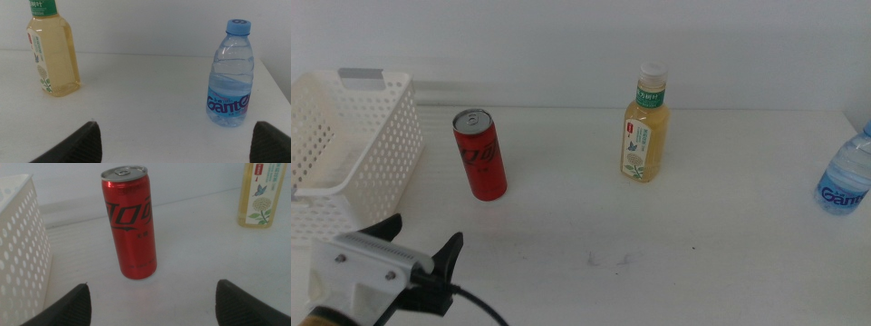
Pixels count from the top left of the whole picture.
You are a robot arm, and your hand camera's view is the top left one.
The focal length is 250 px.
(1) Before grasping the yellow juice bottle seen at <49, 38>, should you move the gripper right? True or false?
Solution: False.
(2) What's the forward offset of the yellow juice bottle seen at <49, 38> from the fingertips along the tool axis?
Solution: 11.6 in.
